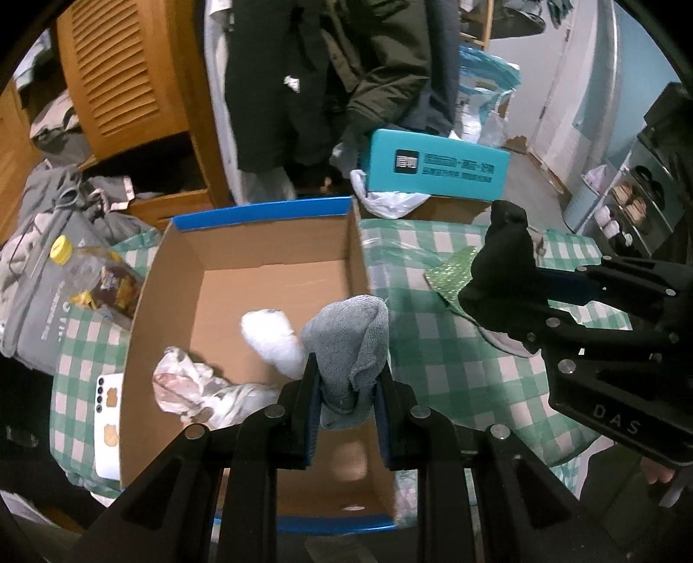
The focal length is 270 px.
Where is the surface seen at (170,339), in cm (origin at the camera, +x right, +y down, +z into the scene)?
(-20.1, 5.5, 25.4)

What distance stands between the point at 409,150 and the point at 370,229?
0.753ft

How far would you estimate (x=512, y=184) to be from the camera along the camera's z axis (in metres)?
1.179

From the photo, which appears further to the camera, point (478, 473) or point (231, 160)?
point (231, 160)

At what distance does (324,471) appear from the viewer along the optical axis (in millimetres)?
230

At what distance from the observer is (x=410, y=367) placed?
28.7 cm

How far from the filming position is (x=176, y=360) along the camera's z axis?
0.225 metres

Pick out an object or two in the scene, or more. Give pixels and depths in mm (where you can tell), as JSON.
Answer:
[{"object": "phone", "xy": [108, 425]}, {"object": "white sock roll", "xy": [273, 338], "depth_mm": 269}, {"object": "yellow-capped bottle", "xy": [95, 277]}, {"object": "crumpled pinkish-white cloth", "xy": [186, 386], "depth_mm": 218}, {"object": "teal box", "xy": [438, 167], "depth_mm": 494}, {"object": "white plastic bag", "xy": [386, 199], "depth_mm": 525}]

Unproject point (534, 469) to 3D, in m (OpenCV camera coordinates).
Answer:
(0.051, 0.047, 0.045)

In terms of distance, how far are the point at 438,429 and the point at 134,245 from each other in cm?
63.0

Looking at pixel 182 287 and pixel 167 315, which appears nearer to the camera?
pixel 167 315

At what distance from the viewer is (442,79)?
0.377 meters

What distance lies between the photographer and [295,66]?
0.383m

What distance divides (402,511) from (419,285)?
0.282 metres

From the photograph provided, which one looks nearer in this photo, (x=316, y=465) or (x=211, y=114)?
(x=316, y=465)

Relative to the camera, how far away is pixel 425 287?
0.351 metres

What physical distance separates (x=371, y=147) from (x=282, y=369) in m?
0.435

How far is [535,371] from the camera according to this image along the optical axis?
0.300 meters
